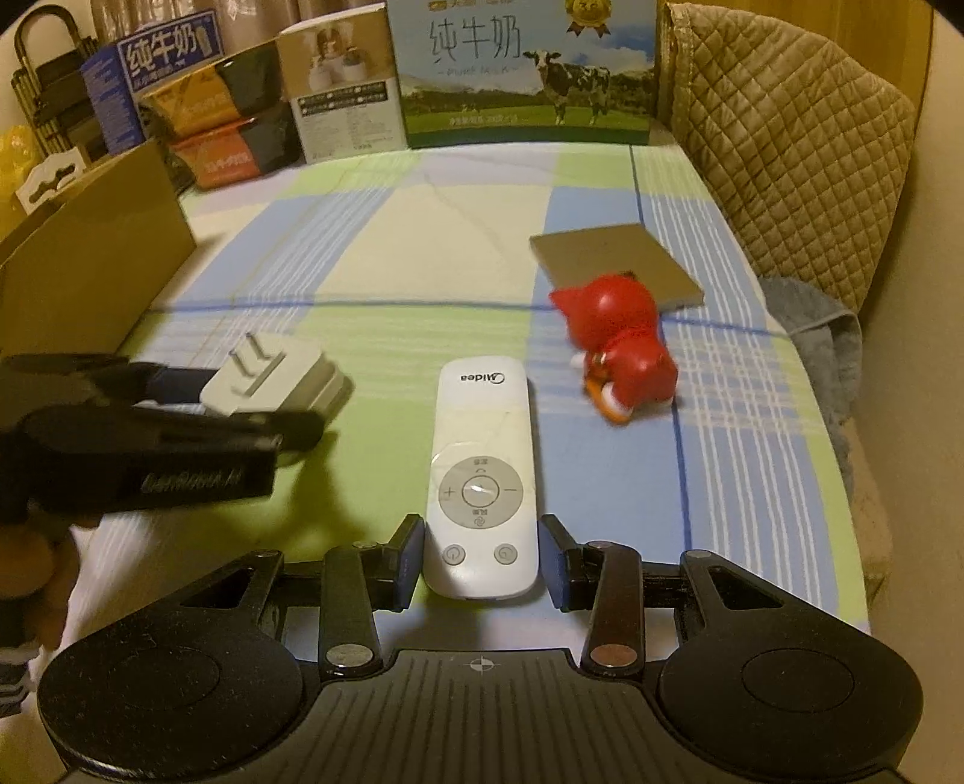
1. How wide must the gripper open to fit around the remote at [480, 543], in centimeters?
3.6 cm
2. Estimate the distance from the camera to the red toy at [610, 314]. Use centimeters.
19.7 cm
3. How far are the red toy at [610, 314] and the tan box at [115, 243] from each other, in centimeters?
37.3 cm
4. How far away from the viewer does the tan box at [115, 243] sit, in centimeters?
25.6 cm
